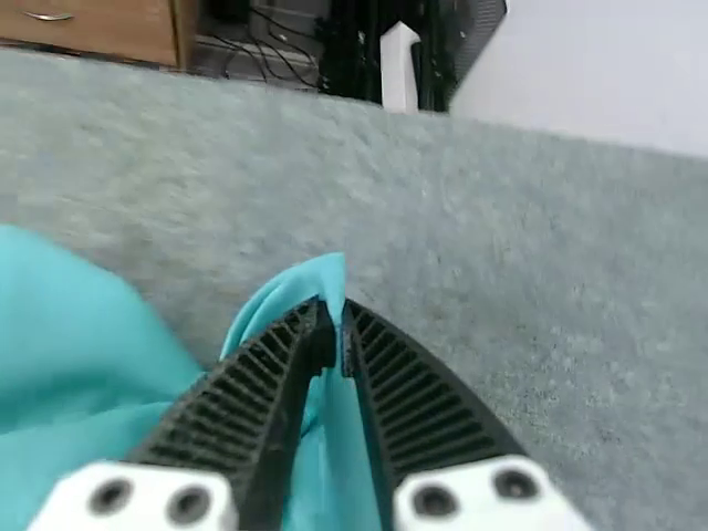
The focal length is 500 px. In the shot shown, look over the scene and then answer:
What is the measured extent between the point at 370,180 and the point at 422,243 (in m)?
0.049

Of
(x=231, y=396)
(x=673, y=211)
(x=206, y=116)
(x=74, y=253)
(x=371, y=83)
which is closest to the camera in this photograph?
(x=231, y=396)

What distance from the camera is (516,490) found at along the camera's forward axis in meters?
0.077

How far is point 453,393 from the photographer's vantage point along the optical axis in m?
0.097

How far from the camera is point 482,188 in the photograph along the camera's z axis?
1.028 feet

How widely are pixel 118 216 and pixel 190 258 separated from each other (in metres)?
0.043

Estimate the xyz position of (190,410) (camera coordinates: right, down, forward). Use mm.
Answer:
(-30, 29, 95)

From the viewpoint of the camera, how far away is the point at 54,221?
0.819 feet

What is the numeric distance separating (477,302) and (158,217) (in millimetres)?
178

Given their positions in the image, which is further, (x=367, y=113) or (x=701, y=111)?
(x=701, y=111)

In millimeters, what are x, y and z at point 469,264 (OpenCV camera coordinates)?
(70, 4, 290)

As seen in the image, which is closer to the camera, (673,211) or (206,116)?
(206,116)

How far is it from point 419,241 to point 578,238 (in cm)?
10.5

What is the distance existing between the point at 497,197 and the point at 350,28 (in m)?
1.091

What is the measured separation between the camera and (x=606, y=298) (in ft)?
0.992

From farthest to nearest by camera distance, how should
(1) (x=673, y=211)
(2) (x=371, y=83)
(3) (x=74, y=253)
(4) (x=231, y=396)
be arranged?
(2) (x=371, y=83) > (1) (x=673, y=211) > (3) (x=74, y=253) > (4) (x=231, y=396)

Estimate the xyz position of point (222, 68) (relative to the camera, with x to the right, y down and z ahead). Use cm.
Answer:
(-31.4, -47.7, 126.8)

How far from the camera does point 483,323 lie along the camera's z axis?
0.278 m

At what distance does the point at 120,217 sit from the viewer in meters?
0.257

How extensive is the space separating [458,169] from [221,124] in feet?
0.478

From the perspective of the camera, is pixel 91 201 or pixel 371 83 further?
pixel 371 83

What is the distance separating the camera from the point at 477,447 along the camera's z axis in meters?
0.086

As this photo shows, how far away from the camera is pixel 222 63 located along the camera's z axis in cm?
127.2
